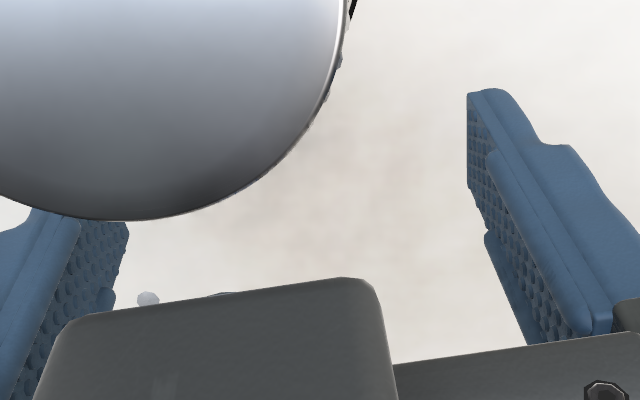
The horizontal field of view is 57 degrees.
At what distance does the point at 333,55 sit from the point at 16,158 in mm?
42

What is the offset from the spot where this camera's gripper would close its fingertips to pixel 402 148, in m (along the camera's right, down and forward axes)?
(0.040, -0.011, 0.066)

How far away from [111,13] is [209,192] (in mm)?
25

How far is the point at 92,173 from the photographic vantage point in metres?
0.076

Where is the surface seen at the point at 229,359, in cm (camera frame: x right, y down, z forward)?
(-0.8, 1.4, 5.0)

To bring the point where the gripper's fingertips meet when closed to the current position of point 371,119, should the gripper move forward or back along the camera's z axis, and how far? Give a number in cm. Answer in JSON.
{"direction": "forward", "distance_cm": 5.9}

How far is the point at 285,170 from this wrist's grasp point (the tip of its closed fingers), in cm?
7.0

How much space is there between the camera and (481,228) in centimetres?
24.5

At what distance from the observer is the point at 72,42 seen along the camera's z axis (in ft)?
0.220

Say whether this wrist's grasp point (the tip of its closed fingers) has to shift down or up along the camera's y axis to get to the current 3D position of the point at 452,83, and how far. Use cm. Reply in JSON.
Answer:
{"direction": "up", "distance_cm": 3.3}

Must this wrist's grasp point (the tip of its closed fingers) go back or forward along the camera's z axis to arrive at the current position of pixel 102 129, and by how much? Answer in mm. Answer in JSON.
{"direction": "back", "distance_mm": 85}

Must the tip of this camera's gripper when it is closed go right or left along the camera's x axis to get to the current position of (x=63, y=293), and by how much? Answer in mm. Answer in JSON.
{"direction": "left", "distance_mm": 45}

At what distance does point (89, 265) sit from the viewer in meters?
0.139

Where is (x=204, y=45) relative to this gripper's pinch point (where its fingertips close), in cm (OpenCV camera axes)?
(-0.4, -0.9, -9.0)

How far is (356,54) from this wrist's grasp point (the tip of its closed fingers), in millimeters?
65

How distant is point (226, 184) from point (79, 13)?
1.05 inches

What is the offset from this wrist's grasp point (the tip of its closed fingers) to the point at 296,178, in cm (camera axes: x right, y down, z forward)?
(0.0, 0.0, 7.2)

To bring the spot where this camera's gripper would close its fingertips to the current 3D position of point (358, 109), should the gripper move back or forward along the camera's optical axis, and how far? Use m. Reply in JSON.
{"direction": "forward", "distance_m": 0.056}

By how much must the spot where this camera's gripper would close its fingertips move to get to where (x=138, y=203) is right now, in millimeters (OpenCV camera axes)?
(-16, 9, -79)

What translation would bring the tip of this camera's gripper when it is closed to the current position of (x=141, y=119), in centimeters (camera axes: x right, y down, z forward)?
(-1.3, -0.1, -8.5)
